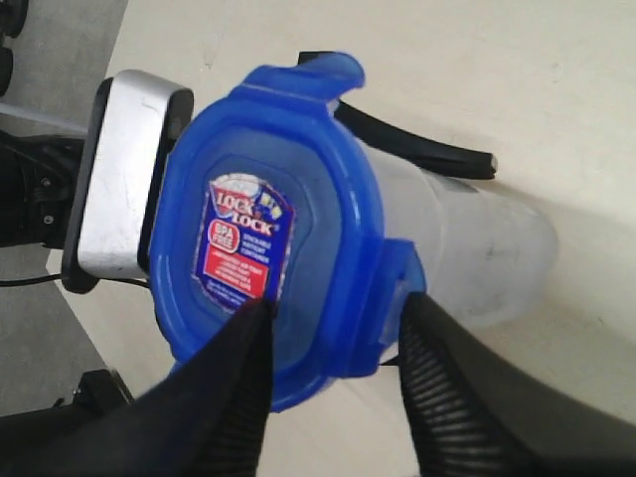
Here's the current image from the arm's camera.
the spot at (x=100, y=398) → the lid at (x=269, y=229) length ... 44 centimeters
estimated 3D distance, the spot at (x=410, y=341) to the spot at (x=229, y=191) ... 6 centimeters
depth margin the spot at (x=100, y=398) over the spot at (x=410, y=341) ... 37 centimeters
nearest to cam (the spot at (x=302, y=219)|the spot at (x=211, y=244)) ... The spot at (x=302, y=219)
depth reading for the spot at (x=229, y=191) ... 13 centimeters
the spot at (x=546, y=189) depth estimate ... 25 centimeters
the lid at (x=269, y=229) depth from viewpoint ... 12 centimeters
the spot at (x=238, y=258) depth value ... 13 centimeters
